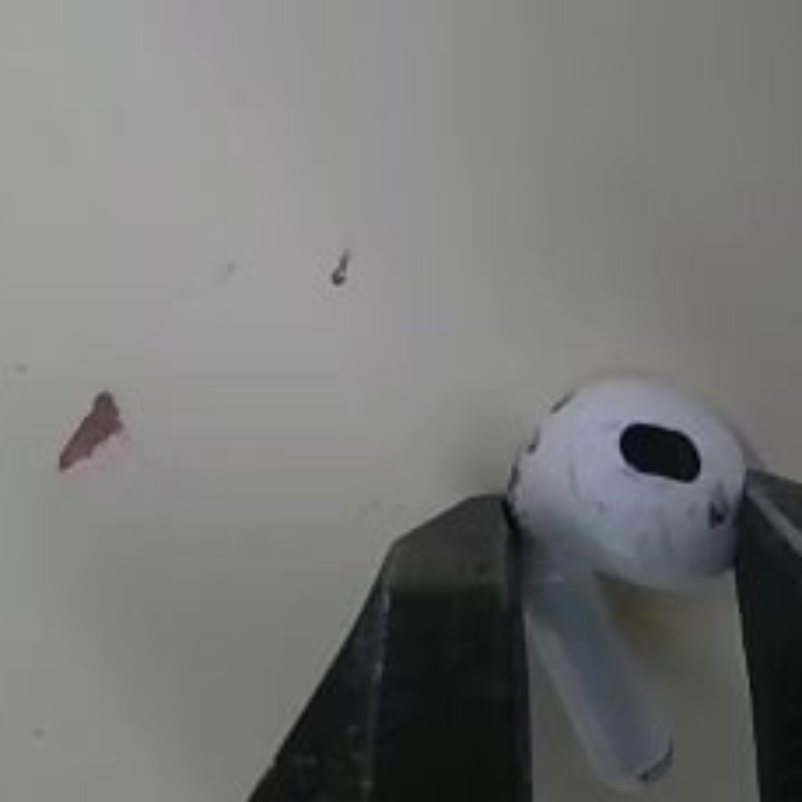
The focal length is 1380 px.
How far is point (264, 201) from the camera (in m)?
0.10
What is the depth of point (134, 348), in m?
0.10
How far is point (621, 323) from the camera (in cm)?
10.0
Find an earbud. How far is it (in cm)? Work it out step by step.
Location: (628, 478)
Opposite edges: (564, 704), (663, 387)
Apparent size = √((663 − 564)² + (704 − 387)²) = 332 px
True size ≈ 2.4 cm
Distance = focal length × true size / apparent size = 1380 × 2.4 / 332 = 10.0 cm
